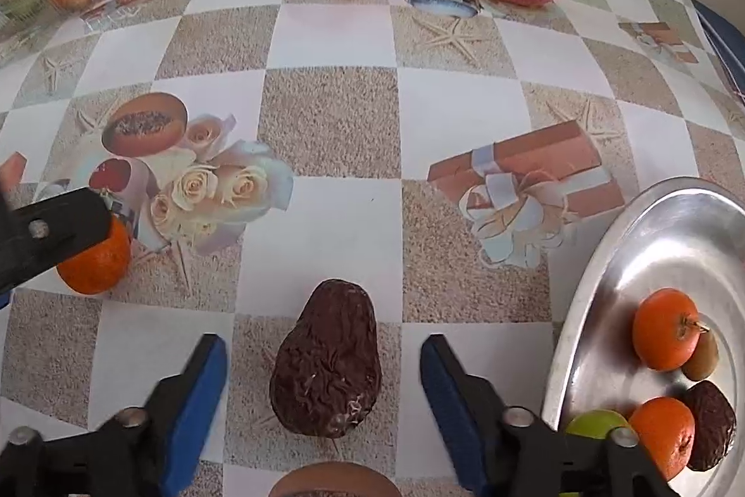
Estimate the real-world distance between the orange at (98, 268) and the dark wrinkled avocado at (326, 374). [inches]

Around 3.9 inches.

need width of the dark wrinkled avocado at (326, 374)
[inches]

Close to 1.3 inches.

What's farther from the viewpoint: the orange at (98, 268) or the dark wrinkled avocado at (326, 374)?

The orange sits farther back.

